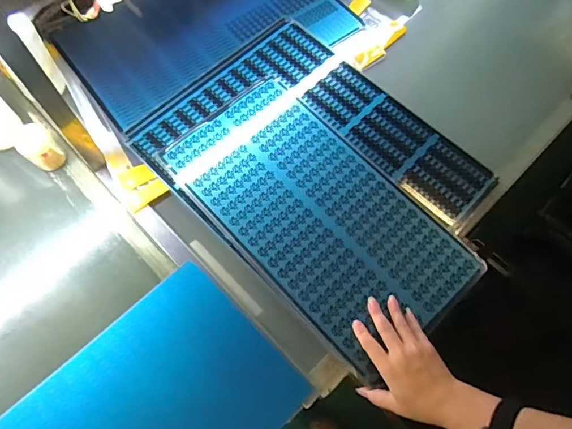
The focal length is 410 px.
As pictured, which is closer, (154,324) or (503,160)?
(154,324)

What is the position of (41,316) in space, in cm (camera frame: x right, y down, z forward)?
(-36.2, 15.1, 60.5)

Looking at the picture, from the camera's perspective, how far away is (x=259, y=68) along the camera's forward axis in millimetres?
772

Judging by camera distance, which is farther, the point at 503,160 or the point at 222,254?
the point at 503,160

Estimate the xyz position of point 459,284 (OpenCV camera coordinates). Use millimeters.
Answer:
(264, 107, 638)

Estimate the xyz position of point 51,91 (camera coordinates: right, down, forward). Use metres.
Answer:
(-0.300, -0.157, 0.524)

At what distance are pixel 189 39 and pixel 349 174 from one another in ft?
1.378

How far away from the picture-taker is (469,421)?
477 millimetres

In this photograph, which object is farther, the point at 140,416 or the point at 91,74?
the point at 91,74

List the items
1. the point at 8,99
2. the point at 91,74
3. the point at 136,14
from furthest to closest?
the point at 136,14, the point at 91,74, the point at 8,99

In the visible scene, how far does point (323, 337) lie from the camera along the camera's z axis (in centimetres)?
59.5

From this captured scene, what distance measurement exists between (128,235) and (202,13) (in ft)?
1.593

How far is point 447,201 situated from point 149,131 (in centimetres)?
52.0

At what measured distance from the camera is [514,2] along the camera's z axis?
3.604 feet

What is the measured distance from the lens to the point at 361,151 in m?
0.717

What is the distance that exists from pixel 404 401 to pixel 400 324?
0.325ft

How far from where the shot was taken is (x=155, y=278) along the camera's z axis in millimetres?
633

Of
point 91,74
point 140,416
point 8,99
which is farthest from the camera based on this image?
point 91,74

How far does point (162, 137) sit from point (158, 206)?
12.6 centimetres

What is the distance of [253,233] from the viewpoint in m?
0.650

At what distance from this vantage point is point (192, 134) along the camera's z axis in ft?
2.337

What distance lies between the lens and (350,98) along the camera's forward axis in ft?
2.489

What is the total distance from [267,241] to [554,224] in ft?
3.760
